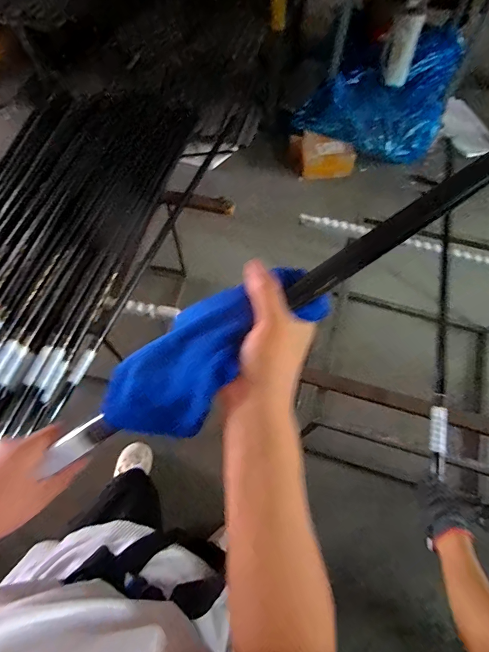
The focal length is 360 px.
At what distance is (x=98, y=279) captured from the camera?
2.993 ft

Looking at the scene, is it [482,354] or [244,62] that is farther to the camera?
[244,62]

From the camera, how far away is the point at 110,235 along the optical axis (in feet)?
3.18

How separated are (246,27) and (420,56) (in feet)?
2.75

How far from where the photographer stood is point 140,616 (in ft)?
0.93

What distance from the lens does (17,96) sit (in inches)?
71.64

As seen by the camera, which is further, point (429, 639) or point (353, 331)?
point (353, 331)

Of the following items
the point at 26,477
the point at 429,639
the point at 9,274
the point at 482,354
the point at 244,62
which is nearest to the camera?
the point at 26,477

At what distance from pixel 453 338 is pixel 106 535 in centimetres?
137.7

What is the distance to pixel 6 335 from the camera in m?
0.79

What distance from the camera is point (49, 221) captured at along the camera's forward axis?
3.041ft

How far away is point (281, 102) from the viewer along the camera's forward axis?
5.638 feet

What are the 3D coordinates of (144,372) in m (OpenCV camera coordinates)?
(-0.085, 0.040, 0.307)

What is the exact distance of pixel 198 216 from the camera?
1.65 meters

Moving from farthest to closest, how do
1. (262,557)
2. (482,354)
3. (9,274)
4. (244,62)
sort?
(244,62) > (482,354) > (9,274) > (262,557)

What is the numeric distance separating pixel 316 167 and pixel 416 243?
0.81 metres

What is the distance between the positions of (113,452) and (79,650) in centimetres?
110.4

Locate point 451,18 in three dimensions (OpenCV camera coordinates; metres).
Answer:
(1.042, -1.552, 1.824)

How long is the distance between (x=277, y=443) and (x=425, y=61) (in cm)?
203.4

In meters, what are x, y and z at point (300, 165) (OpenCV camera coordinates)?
(0.258, -0.736, 1.663)

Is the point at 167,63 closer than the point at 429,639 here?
No

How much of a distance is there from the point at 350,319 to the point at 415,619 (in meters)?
0.94

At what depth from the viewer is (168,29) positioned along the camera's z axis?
1349 millimetres
